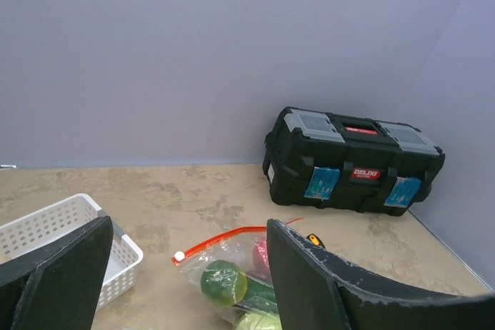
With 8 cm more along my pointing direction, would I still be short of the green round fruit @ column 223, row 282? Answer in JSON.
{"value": true}
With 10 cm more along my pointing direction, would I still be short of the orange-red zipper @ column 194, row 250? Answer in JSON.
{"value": true}
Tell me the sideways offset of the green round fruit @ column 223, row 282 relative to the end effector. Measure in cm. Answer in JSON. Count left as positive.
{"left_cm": -3.8}
